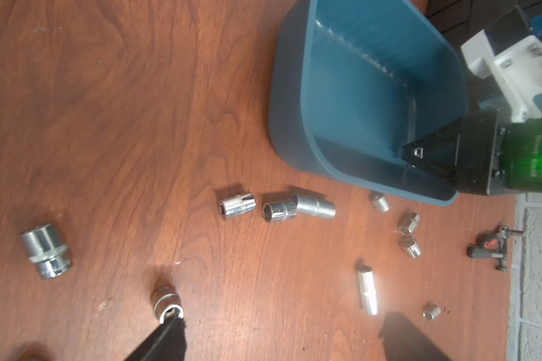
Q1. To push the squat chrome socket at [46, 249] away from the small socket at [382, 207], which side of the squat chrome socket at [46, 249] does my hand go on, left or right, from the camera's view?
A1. right

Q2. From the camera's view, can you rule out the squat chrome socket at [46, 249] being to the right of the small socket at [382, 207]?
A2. yes

